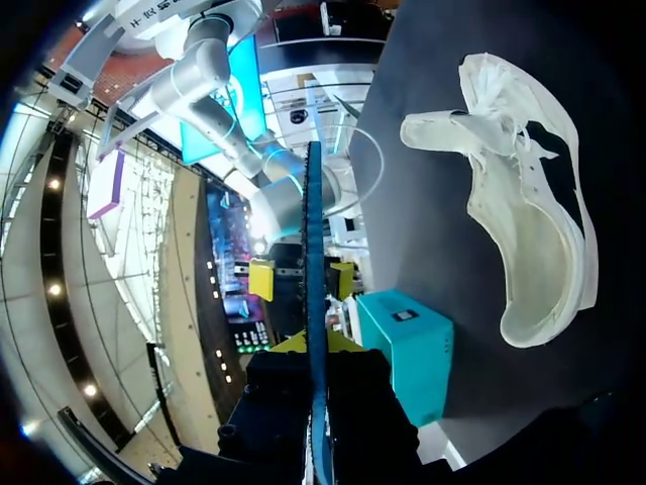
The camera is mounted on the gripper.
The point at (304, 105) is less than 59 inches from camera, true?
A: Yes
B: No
B
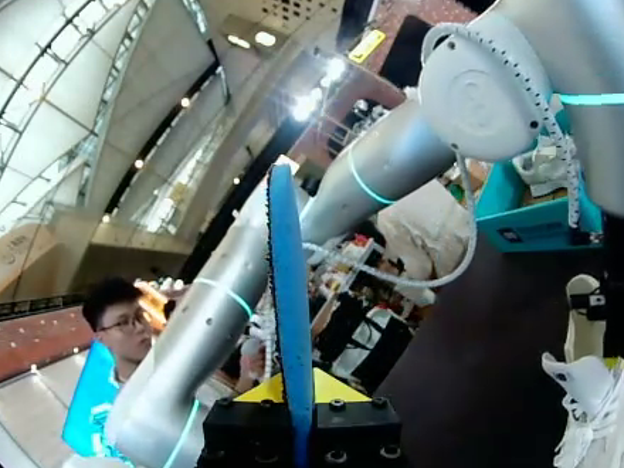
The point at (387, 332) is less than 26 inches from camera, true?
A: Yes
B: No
B
